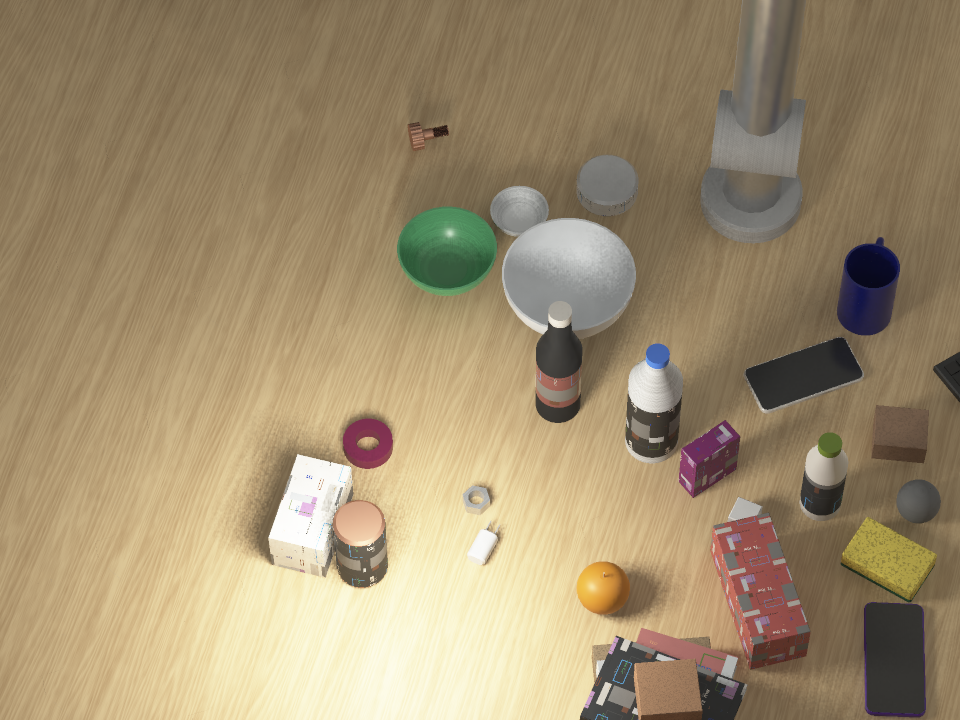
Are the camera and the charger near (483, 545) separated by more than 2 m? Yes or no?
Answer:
yes
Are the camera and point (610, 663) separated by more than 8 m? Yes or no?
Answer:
no
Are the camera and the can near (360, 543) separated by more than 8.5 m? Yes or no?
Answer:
no
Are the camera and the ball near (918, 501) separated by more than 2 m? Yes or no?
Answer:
yes
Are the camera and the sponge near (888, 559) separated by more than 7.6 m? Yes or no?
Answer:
no
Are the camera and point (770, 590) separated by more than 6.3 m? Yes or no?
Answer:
no
